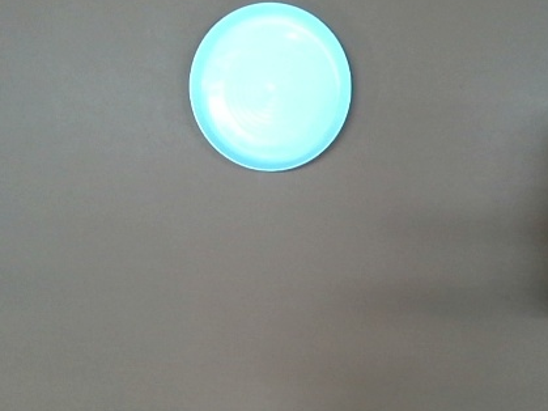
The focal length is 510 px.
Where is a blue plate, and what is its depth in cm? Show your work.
Position in the image: (270, 73)
Edges: (270, 3), (270, 170)
Span in the image = 170 - 3 = 167 px
True span ≈ 18.5 cm
Depth = focal length * true span / span in the image = 510 * 18.5 / 167 = 56.5 cm
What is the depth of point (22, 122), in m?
0.608
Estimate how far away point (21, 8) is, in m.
0.583
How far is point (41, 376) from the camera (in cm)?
67.1
